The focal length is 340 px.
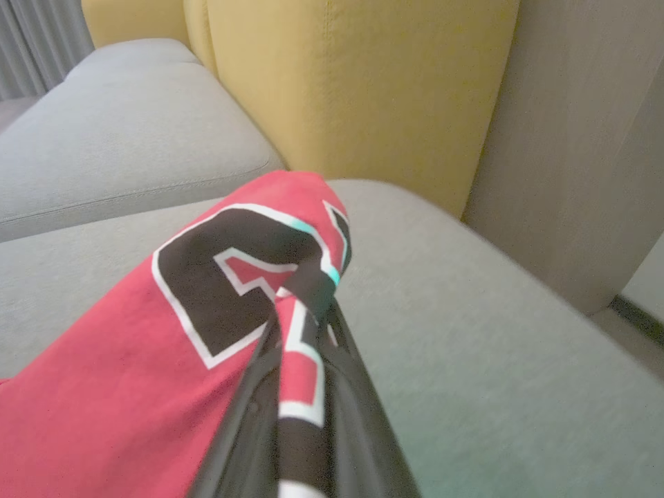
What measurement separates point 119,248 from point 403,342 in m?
0.243

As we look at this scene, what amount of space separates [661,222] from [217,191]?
0.753 m

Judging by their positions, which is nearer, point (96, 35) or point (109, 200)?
point (109, 200)

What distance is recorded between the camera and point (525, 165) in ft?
1.855

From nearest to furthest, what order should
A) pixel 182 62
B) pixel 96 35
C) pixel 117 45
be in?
pixel 182 62, pixel 117 45, pixel 96 35

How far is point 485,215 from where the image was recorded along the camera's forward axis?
659 mm

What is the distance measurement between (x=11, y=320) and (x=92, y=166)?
358 mm

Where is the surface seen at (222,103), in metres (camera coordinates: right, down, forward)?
(-0.245, -0.324, 0.766)

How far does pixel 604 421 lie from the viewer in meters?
0.166

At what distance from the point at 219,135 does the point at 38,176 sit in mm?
280

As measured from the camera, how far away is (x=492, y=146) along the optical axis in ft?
1.995

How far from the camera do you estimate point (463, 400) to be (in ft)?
0.559

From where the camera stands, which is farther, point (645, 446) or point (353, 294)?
point (353, 294)

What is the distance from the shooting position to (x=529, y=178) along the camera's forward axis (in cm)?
56.6

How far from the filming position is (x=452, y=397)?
0.172 meters

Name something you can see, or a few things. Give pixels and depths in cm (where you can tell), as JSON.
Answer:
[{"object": "red cloth", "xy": [135, 359]}, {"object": "grey wall panel", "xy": [591, 138], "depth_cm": 47.2}]

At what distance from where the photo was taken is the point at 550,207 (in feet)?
1.795

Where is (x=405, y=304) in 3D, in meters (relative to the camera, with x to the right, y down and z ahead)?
(0.049, 0.038, 0.231)
